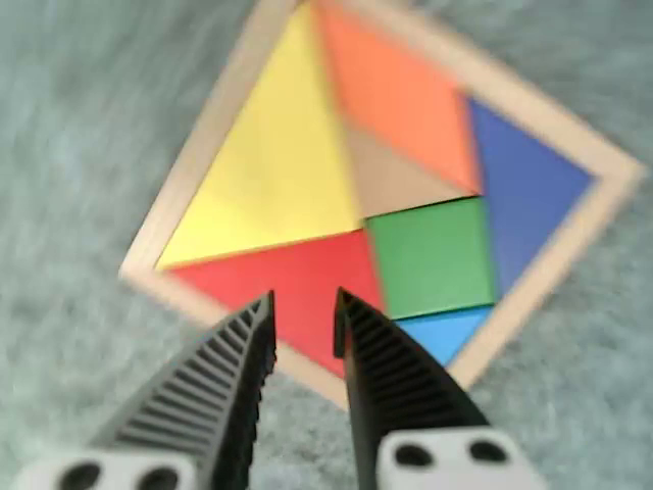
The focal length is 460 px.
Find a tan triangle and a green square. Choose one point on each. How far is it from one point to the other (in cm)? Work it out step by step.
Tan triangle: pixel (393, 179), depth ≈ 13.5 cm
Green square: pixel (434, 255), depth ≈ 14.1 cm
Offset across the image ≈ 2.6 cm
Depth offset = 14.1 - 13.5 = 0.6 cm
Total distance = √(offset across the image² + depth offset²) = √(2.6² + 0.6²) = 2.7 cm
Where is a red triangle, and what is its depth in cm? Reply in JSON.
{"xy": [296, 281], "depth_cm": 14.8}
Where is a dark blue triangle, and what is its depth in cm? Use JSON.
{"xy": [520, 189], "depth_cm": 13.6}
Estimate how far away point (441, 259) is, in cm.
14.1
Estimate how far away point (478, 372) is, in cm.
15.5
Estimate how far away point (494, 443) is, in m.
0.074
